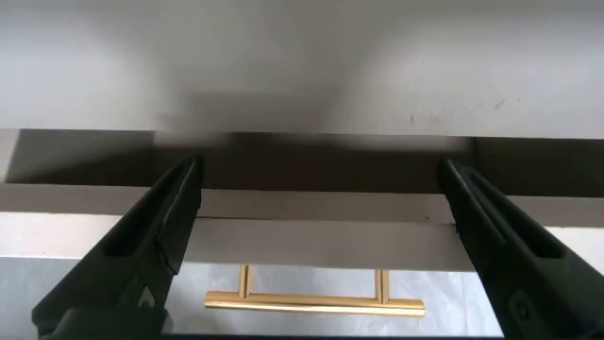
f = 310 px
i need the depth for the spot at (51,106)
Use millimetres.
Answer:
Estimated at 124 millimetres.
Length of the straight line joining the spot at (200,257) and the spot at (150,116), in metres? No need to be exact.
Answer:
Straight line: 0.06 metres.
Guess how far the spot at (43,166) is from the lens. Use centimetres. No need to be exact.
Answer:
Around 18 centimetres.
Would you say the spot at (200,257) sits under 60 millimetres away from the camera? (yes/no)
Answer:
no
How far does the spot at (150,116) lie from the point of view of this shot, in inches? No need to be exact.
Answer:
Somewhere near 5 inches.
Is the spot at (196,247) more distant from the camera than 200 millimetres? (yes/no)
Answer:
no
